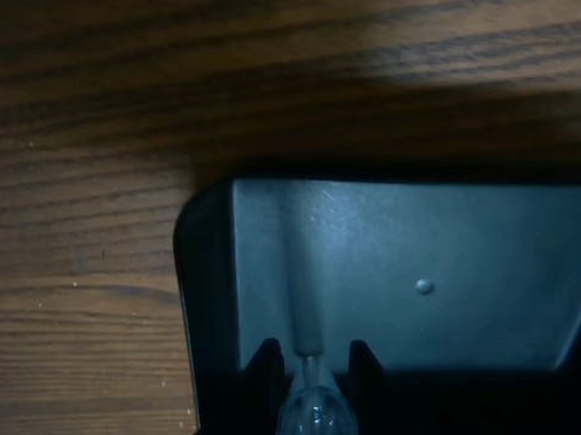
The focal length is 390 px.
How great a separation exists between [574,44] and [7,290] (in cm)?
23.4

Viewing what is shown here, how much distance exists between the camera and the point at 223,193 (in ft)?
0.465

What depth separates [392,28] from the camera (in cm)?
12.4

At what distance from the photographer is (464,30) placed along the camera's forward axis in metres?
0.124

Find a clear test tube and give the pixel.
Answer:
(314, 409)

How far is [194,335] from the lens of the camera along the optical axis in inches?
4.88

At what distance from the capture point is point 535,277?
0.538 feet

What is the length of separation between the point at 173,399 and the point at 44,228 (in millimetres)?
103

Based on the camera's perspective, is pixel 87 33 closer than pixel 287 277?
Yes

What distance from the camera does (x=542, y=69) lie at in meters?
0.129

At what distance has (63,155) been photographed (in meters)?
0.142

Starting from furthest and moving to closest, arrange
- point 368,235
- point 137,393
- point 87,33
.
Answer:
point 137,393 > point 368,235 > point 87,33

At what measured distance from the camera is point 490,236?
0.154 meters

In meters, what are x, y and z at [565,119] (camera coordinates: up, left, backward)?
(0.036, -0.101, -0.137)

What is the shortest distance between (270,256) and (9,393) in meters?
0.148

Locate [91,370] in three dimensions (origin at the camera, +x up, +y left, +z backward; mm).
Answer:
(-72, 93, -188)

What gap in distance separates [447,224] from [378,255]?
30mm

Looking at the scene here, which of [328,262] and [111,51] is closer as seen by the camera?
[111,51]
